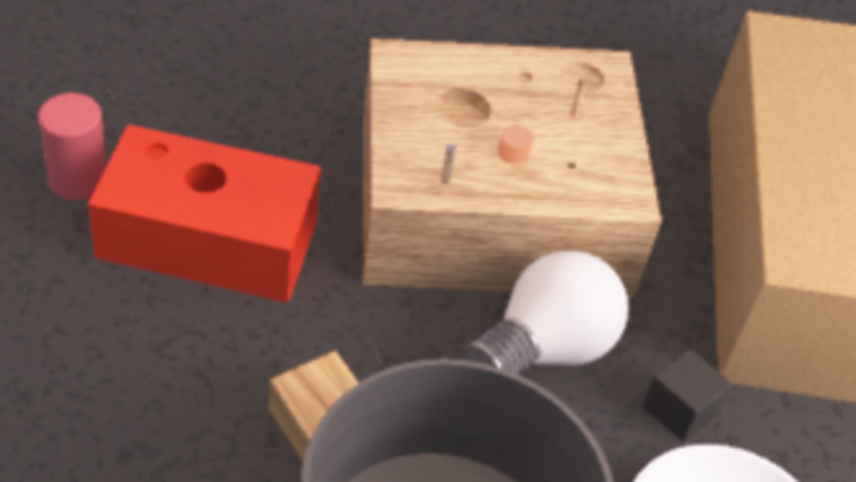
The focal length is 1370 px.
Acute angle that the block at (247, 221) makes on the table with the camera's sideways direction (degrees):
12
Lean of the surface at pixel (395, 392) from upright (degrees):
1
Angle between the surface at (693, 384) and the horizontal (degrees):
1
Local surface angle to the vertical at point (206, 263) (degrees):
0
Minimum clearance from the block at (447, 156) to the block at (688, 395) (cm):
6
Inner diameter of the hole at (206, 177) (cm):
2
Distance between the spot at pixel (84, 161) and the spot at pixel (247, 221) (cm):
10
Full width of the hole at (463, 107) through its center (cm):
3
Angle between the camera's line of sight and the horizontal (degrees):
48
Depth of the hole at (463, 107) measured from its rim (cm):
1
